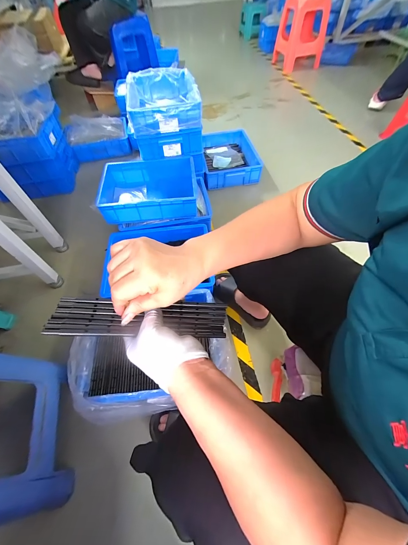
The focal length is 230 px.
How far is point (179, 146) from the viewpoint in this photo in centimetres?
106.6

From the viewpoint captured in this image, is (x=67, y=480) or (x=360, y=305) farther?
(x=67, y=480)

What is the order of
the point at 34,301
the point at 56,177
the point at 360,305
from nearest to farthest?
the point at 360,305 → the point at 34,301 → the point at 56,177

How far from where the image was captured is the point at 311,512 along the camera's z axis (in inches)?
7.62

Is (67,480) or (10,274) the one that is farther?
(10,274)

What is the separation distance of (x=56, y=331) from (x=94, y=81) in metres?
2.697

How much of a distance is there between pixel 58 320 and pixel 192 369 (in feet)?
0.545

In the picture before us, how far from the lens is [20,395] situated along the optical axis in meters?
0.787

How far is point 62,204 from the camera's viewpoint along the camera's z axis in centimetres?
117.9

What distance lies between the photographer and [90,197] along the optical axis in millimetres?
1315

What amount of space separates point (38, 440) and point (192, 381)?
571 mm

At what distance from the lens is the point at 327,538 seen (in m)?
0.187

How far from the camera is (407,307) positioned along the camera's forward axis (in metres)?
0.202

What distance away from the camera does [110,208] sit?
0.922 meters

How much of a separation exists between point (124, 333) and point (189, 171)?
3.418 ft

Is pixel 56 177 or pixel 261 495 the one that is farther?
pixel 56 177

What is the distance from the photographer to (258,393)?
703mm

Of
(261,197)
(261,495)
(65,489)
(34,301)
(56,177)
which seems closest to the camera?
(261,495)

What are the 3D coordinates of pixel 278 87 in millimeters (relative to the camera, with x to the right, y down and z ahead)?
(641, -1590, 1973)

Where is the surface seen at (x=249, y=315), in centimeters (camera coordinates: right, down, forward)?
(15.4, 14.6, 77.9)

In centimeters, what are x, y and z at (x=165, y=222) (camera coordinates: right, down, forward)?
(-16.6, -21.2, 97.6)

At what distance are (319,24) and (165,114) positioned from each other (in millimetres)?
1888

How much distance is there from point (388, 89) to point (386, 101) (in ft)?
0.344
